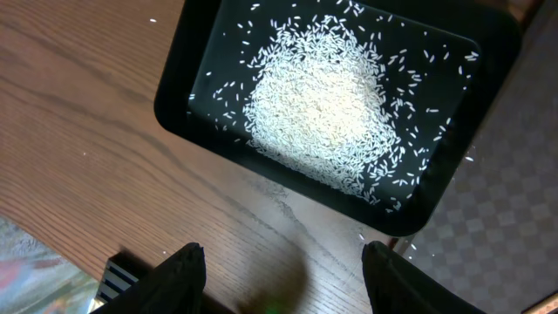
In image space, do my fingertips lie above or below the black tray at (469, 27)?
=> below
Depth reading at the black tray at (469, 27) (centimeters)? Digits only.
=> 22.6
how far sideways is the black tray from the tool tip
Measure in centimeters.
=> right 15.3
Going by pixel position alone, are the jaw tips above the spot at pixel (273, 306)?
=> yes
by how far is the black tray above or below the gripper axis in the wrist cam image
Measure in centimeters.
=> up 6.7
